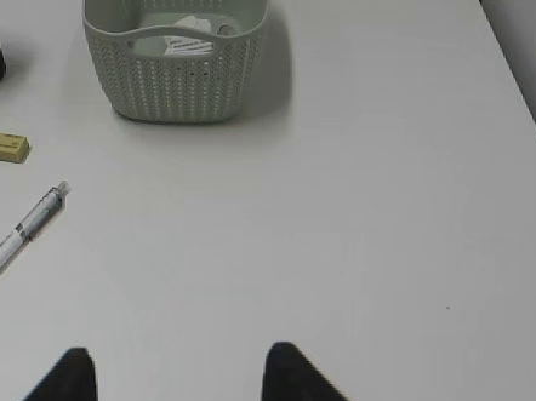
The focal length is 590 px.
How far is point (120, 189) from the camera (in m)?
0.471
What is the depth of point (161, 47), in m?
0.567
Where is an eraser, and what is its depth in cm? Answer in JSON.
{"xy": [3, 145], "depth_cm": 49.1}
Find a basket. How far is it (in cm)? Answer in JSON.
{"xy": [155, 84], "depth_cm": 48.1}
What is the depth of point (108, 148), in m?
0.502
